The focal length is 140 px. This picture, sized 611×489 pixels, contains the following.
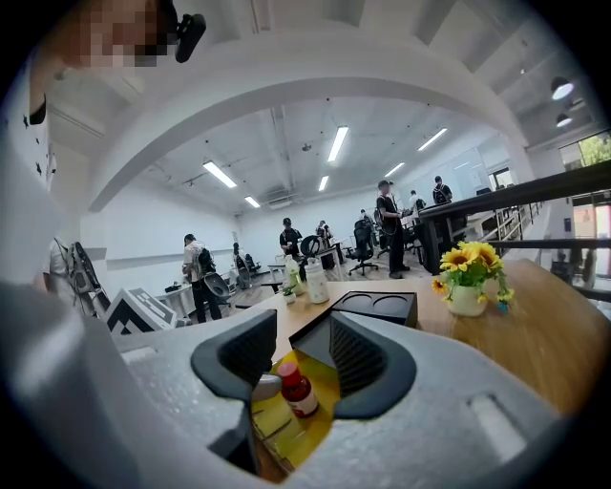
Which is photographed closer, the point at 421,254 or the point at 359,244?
the point at 421,254

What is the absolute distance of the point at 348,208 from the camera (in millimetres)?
5451

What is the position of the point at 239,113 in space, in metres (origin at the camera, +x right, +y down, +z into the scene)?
(-0.526, -1.042, 0.880)

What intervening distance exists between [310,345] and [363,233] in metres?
2.889

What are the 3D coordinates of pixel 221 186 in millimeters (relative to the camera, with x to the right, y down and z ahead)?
(-2582, -1716, 3976)

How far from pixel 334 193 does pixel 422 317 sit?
227.62 inches

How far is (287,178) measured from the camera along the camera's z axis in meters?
4.919

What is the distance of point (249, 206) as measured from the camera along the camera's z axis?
19.011ft

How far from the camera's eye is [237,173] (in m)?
3.676

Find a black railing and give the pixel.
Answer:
(535,189)

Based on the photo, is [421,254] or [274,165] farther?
[274,165]

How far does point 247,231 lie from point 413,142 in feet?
23.592

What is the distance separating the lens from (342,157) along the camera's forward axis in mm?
4433

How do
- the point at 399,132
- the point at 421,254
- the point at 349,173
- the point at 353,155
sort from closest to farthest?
the point at 421,254
the point at 399,132
the point at 353,155
the point at 349,173

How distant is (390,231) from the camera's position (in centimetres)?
229.1

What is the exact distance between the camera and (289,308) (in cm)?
60.5

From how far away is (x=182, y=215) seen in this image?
3157mm

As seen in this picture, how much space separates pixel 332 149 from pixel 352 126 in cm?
112.0
